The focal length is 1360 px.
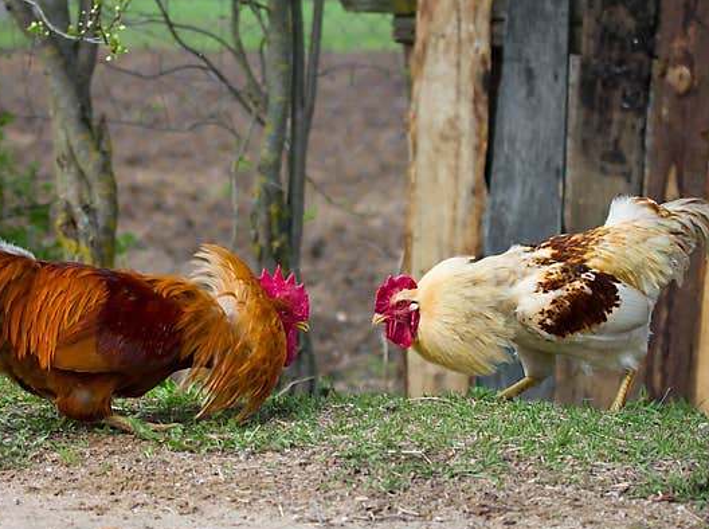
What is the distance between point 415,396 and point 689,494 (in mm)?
2744

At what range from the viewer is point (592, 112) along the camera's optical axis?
7.46 metres

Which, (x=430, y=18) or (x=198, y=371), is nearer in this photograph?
(x=198, y=371)

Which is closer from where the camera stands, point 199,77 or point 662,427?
point 662,427

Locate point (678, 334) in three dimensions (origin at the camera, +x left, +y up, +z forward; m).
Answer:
(-1.76, -0.39, 7.51)

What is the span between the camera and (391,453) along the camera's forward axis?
5601 millimetres

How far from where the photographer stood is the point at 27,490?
5.26 m

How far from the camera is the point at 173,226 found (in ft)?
43.3

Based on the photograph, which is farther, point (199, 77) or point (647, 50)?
point (199, 77)

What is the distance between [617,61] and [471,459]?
279cm

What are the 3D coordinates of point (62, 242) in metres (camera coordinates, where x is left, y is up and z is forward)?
(1.76, 0.14, 8.16)

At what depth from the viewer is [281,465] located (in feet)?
18.2

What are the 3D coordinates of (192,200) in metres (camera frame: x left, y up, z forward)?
(1.68, 0.66, 14.14)

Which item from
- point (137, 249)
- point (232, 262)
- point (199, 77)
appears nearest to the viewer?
point (232, 262)

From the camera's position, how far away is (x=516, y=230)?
7595 mm

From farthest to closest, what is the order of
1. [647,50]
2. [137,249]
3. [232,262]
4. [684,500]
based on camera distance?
[137,249], [647,50], [232,262], [684,500]

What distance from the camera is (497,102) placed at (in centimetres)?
766

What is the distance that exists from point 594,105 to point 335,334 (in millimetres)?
4751

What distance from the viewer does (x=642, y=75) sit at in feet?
24.3

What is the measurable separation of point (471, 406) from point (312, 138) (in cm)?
973

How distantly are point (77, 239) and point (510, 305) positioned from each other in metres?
2.88

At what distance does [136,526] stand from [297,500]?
2.16 feet

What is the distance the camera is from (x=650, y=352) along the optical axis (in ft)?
24.8
